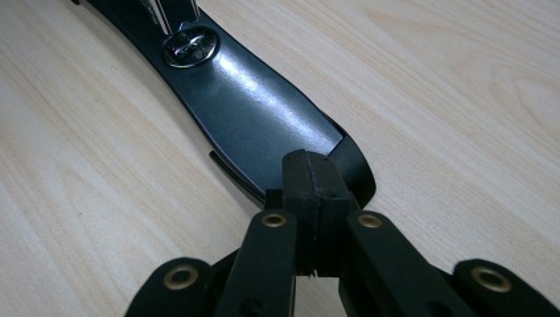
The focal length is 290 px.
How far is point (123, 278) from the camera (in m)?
0.11
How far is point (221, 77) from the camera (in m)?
0.13
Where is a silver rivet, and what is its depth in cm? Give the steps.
Location: (189, 45)
Edge pixels: (164, 54), (218, 39)
Span in pixels = √((218 − 164)² + (54 − 39)²) = 56 px
True span ≈ 2.6 cm
Distance from the camera = focal length × true span ÷ span in pixels = 290 × 2.6 ÷ 56 = 13.5 cm
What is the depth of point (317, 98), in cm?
14.7
